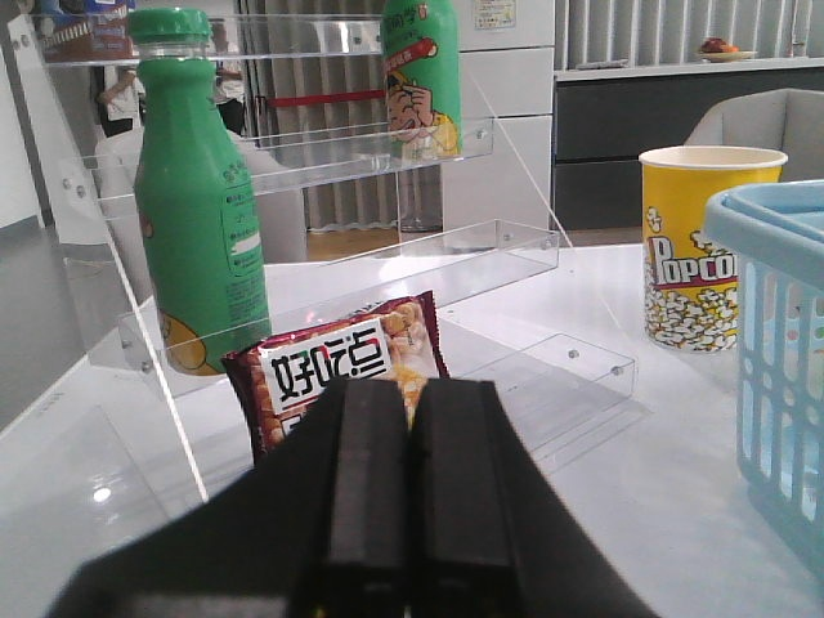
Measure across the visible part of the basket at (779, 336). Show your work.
True size ≈ 19.7 cm
Edges: (763, 184), (763, 513)
Size in pixels = 513 − 184 = 329 px
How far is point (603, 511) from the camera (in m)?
0.394
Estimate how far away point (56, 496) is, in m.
0.441
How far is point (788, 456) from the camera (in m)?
0.348
